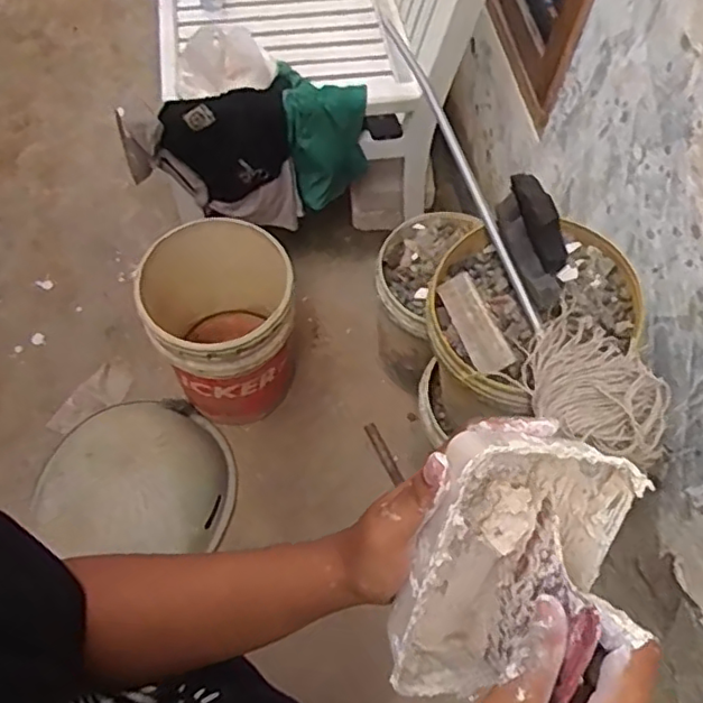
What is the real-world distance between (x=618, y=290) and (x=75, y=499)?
119.3 centimetres

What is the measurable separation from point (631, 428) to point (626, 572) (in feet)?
2.01

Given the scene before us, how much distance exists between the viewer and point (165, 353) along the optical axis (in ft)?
4.36

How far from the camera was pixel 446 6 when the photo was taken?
1.43 metres

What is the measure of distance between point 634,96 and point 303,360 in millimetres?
1054

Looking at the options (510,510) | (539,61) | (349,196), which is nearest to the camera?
(510,510)

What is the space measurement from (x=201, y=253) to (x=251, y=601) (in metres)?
1.18

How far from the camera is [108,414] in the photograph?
64.57 inches

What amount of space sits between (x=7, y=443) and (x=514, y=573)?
1641mm

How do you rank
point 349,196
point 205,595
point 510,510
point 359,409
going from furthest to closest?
1. point 349,196
2. point 359,409
3. point 205,595
4. point 510,510

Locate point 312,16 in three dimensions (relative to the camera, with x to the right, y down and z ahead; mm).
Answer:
(-118, -1004, 1970)

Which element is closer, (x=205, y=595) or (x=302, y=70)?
(x=205, y=595)

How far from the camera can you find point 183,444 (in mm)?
1477

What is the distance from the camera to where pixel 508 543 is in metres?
0.37

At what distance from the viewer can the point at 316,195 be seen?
5.495 ft

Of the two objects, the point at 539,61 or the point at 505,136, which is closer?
the point at 539,61

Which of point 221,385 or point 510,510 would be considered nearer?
point 510,510

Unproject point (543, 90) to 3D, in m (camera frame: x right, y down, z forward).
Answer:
(0.415, -0.565, 1.420)

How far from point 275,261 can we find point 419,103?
51.1 cm

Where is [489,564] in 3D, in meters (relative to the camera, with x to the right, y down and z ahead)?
(0.086, 0.132, 0.408)

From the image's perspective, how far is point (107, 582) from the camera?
0.43 m

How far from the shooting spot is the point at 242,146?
1.53m

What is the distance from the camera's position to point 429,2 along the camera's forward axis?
5.087 ft
